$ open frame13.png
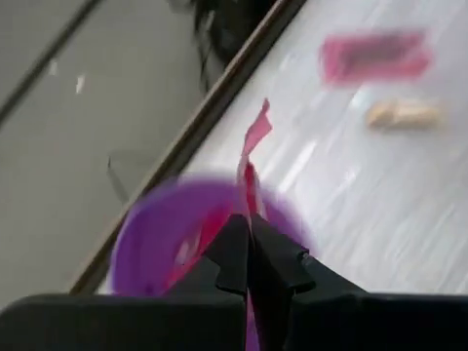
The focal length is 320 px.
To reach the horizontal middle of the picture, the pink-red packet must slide left.
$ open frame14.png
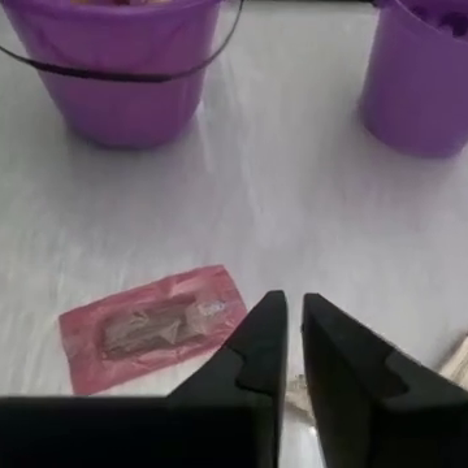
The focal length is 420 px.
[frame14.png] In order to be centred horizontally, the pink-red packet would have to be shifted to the right.
